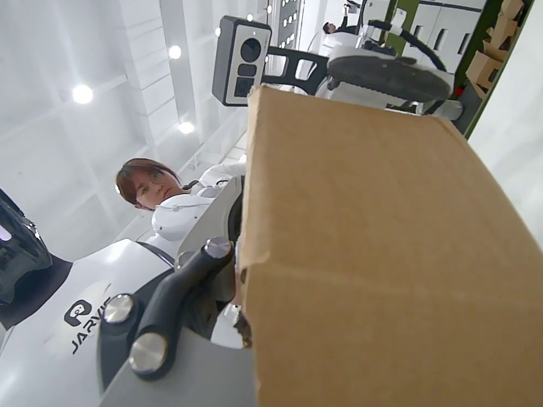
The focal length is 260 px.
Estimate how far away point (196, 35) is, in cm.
472.6
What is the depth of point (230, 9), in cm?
530.9
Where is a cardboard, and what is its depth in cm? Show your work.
Location: (483, 70)
Endpoints: (476, 84), (489, 57)
Size in pixels = √((489 - 476)² + (84 - 57)²) = 30 px
True size ≈ 7.5 cm
Depth = focal length · true size / size in pixels = 260 · 7.5 / 30 = 65.0 cm
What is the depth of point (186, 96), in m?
4.914
